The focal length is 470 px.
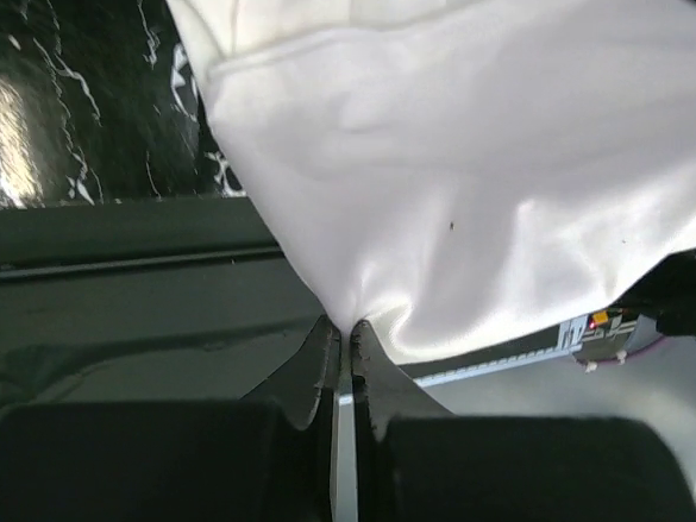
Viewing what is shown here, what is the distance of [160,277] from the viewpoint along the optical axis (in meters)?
0.288

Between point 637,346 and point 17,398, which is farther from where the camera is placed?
point 637,346

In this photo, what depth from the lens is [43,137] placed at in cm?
24.7

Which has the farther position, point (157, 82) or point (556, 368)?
point (556, 368)

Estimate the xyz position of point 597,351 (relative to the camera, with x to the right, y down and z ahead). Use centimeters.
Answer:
(25.5, 9.3, 46.6)

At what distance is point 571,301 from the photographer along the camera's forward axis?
172 millimetres

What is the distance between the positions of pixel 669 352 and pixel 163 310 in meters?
0.534

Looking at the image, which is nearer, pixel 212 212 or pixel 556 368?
pixel 212 212

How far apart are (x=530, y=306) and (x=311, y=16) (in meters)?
0.194

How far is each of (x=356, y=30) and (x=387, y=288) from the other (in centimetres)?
18.2

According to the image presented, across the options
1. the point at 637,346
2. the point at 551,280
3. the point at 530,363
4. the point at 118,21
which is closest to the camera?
the point at 551,280

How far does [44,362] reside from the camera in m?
0.276

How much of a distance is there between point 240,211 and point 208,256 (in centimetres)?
3.5

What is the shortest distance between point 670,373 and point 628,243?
0.461 meters

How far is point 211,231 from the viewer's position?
0.973ft

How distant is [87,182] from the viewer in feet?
0.854

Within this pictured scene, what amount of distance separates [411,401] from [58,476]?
2.18 inches

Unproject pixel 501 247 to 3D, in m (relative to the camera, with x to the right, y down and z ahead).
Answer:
(0.053, -0.004, 0.161)

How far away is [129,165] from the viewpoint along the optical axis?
26.5 centimetres

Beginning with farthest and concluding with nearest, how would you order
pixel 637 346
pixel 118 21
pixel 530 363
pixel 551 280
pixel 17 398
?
pixel 637 346
pixel 530 363
pixel 17 398
pixel 118 21
pixel 551 280

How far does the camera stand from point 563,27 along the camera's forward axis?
27.0 centimetres

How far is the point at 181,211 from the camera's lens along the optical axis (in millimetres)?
287

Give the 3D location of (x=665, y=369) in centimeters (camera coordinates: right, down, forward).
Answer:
(36.6, 12.5, 52.2)
